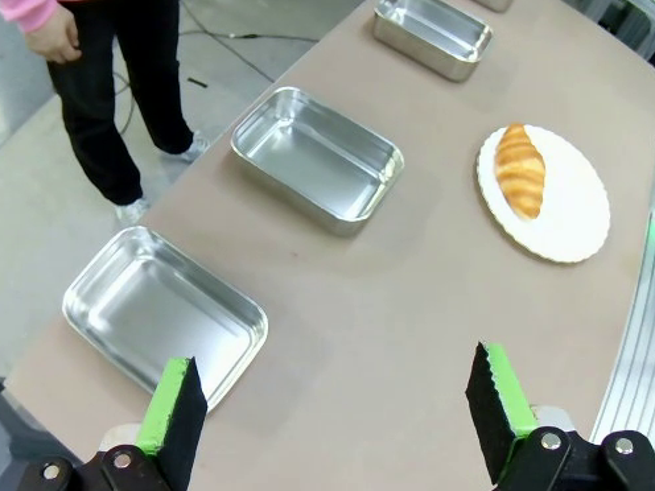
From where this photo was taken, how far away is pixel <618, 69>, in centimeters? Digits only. 82.9
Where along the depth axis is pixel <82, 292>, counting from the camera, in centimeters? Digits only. 43.0
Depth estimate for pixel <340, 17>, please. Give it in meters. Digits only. 2.047
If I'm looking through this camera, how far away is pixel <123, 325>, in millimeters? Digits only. 463
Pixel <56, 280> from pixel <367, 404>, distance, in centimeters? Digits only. 127.2
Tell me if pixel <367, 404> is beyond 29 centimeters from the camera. Yes.
